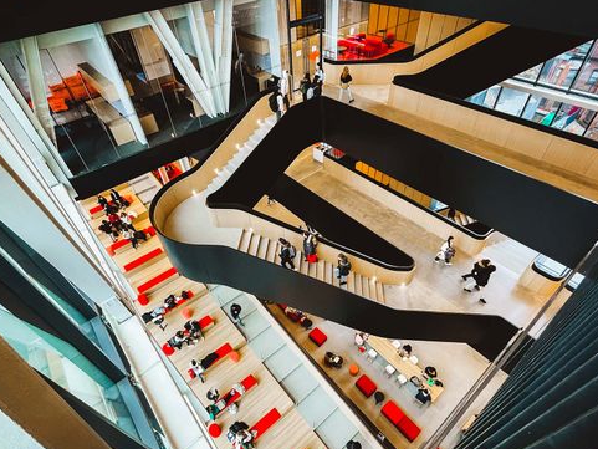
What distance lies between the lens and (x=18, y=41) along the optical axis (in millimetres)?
9651

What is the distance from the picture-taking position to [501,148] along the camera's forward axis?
9635 mm

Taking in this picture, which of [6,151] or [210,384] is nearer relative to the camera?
[6,151]

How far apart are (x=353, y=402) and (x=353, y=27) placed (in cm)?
1889

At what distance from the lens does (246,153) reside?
1166 cm

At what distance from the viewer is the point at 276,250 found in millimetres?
9933

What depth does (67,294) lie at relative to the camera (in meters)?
5.89

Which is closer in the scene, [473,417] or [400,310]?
[400,310]

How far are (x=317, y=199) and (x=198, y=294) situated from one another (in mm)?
6414

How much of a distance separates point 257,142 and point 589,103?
501 inches

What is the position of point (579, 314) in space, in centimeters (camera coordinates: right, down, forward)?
(343, 109, 408)

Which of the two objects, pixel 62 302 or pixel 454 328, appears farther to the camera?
pixel 454 328

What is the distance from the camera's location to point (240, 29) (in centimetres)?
1454

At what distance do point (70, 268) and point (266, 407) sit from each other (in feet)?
28.8

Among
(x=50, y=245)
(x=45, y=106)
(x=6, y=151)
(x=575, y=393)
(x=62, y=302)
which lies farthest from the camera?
(x=45, y=106)

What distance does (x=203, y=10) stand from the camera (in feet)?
40.4

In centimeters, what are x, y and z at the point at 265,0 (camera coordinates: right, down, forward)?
(-131, -878, 1371)

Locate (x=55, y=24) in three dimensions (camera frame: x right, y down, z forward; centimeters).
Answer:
(-662, -544, 957)

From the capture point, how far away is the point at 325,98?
1222 cm

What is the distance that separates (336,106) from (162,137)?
21.3 feet

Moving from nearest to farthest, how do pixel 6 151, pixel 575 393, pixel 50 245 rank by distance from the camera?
pixel 575 393
pixel 50 245
pixel 6 151

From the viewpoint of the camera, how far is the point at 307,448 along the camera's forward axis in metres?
10.4

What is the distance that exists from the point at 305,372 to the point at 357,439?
268cm
